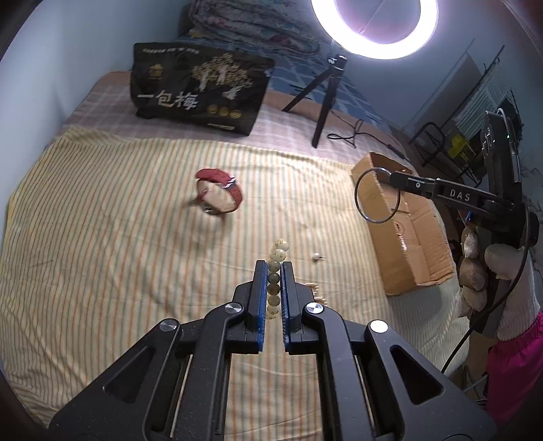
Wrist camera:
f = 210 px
how far away is the spot at x=143, y=80 from the camera in this shot
Report lengths in m.
0.246 m

Give me the depth of the spot at x=211, y=83. Report lengths in m.
0.277 m

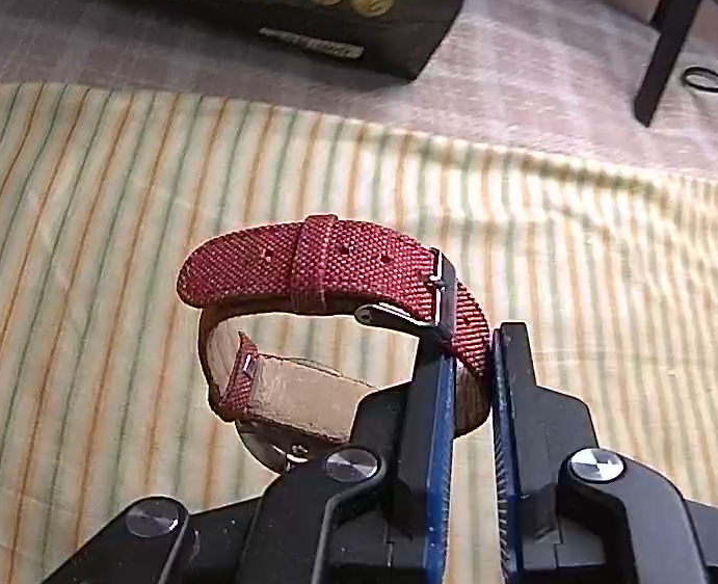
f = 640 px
how far away is the spot at x=273, y=266 from the camera in this shot
Report lengths in m.
0.109 m

Give me the depth of the spot at x=192, y=448. Report lengths in m.
0.189 m

